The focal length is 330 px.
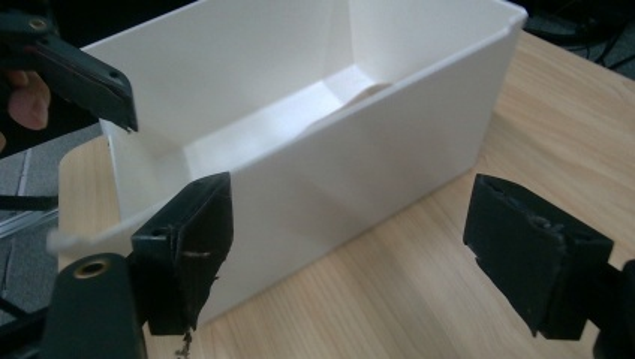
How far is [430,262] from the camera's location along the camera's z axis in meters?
0.26

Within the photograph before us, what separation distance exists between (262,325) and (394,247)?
0.404ft

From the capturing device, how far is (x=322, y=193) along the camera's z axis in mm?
213

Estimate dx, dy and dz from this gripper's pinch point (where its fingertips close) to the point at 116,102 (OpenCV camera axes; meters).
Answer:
(-0.086, -0.036, 0.012)

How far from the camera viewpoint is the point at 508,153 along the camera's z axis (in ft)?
1.01

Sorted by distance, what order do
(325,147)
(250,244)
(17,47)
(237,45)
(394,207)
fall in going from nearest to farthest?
(17,47)
(325,147)
(250,244)
(394,207)
(237,45)

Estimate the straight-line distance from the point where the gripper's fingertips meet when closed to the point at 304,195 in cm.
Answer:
9.5

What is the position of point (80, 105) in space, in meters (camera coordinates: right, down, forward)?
(-0.100, -0.031, 0.137)

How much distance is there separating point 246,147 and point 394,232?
0.19 metres

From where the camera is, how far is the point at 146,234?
0.211ft

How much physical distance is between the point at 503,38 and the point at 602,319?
0.18 meters

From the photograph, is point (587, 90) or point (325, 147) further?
point (587, 90)

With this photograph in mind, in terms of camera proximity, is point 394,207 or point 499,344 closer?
point 499,344

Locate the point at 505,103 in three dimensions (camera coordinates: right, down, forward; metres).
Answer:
(0.202, -0.081, 0.346)

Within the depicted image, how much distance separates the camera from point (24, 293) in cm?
105.3

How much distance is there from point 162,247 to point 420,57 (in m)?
0.29

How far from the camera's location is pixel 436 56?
275 mm

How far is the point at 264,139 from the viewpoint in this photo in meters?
0.37

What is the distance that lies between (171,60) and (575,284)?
1.122 feet

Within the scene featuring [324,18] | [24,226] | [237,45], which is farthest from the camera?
[24,226]

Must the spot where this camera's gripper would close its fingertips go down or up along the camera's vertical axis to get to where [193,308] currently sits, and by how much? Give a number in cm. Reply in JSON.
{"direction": "down", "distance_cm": 2.2}

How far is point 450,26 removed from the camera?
0.801 feet

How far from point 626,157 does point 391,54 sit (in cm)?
23.1

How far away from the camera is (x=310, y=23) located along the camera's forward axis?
1.165 ft

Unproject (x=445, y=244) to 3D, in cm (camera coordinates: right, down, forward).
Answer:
(10.6, 5.4, 26.7)

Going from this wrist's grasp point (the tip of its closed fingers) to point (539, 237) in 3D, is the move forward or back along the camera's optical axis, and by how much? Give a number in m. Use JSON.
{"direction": "back", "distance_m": 0.043}

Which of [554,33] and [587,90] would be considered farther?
[554,33]
